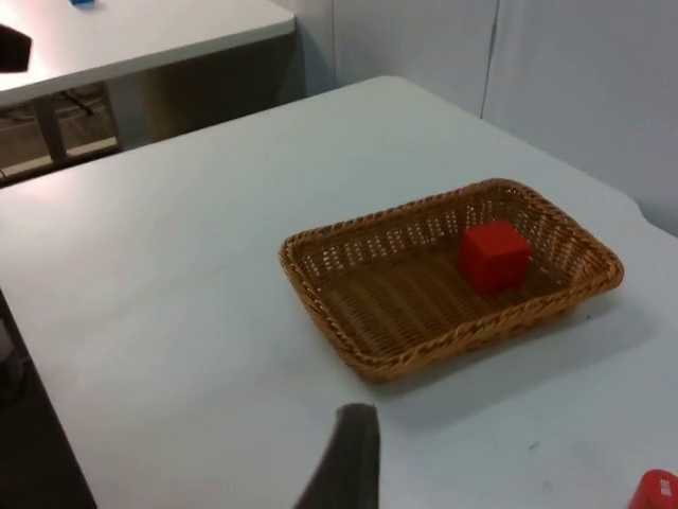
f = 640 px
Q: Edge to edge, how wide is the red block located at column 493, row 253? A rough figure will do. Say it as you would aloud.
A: Eight centimetres
